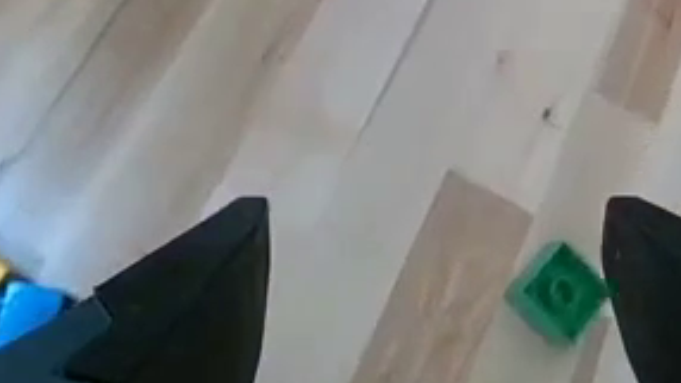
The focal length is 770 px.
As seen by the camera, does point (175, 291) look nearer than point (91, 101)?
Yes

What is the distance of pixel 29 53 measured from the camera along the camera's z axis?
326mm

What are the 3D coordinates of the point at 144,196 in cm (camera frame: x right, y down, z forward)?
(-8.2, 0.1, 32.7)

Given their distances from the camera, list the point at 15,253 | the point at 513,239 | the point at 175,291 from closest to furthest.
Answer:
the point at 175,291, the point at 15,253, the point at 513,239

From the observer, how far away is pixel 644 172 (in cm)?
37.9

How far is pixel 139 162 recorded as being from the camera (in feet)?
1.078

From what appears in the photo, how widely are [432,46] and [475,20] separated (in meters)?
0.028

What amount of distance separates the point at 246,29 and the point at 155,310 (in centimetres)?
28.9

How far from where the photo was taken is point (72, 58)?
0.330 metres

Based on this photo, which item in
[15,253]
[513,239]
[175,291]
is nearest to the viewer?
[175,291]

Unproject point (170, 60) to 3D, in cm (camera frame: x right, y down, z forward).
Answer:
(-7.5, -5.8, 33.9)

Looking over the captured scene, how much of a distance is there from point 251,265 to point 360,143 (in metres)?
0.256

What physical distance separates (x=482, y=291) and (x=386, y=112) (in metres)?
0.091

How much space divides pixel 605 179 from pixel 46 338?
342 millimetres

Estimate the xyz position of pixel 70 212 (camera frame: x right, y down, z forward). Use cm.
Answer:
(-11.0, 0.8, 31.9)

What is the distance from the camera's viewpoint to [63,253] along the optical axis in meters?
0.316

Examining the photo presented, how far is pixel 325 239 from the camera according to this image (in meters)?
0.340

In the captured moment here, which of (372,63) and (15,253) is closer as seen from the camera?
(15,253)

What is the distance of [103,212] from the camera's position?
32.2 cm

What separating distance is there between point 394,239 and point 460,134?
0.060 meters

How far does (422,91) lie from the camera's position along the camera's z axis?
0.362 m

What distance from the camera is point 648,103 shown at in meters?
0.387

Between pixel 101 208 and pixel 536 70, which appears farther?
pixel 536 70
